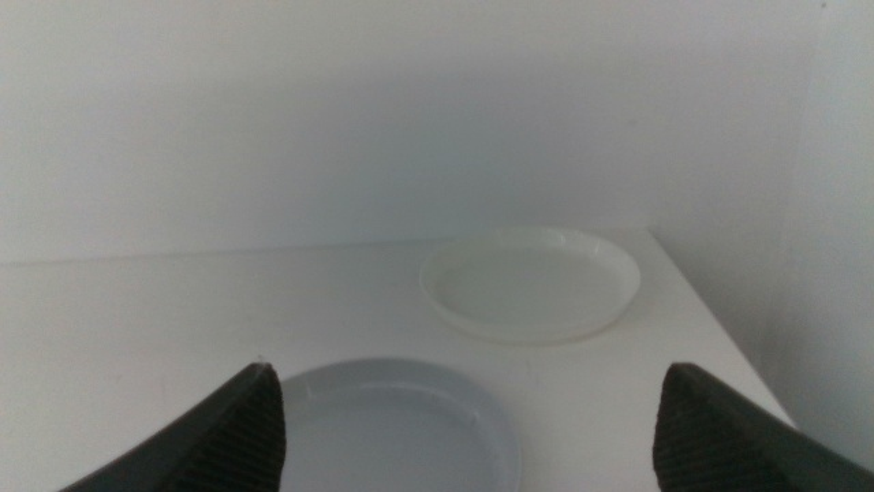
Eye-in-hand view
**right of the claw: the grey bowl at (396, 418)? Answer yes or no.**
No.

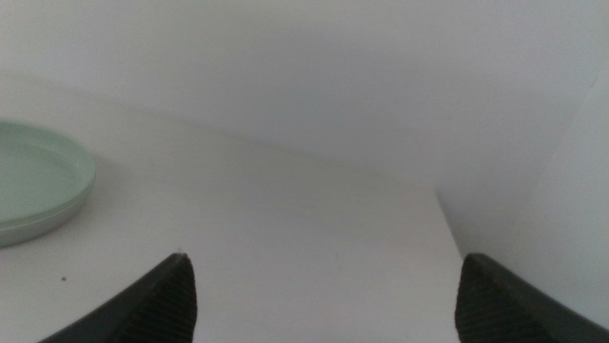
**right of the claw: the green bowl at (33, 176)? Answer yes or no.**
No.

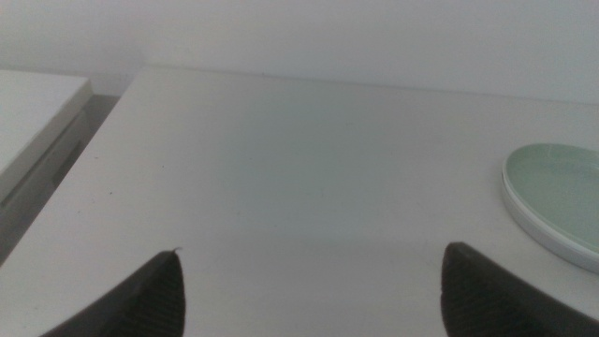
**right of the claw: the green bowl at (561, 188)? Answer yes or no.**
Yes.

